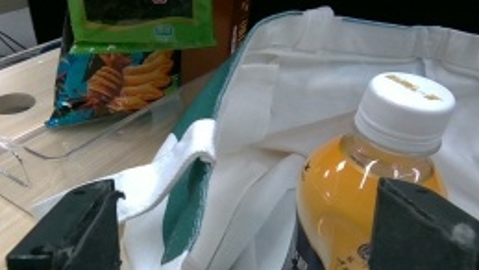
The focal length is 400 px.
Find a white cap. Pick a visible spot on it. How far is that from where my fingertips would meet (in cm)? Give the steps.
Where the fingertips would meet: pixel (248, 202), depth ≈ 11.4 cm
White cap: pixel (405, 106), depth ≈ 13.1 cm
Forward = object depth - fingertip depth = 13.1 - 11.4 = 1.7 cm
Right of the fingertips ≈ 5.3 cm
Down from the fingertips ≈ -3.0 cm
Total distance = √(forward² + right² + down²) = √(1.7² + 5.3² + (-3.0)²) = 6.3 cm
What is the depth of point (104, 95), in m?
0.376
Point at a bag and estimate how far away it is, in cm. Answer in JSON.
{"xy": [239, 202], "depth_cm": 31.8}
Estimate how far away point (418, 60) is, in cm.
32.4
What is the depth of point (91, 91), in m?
0.371
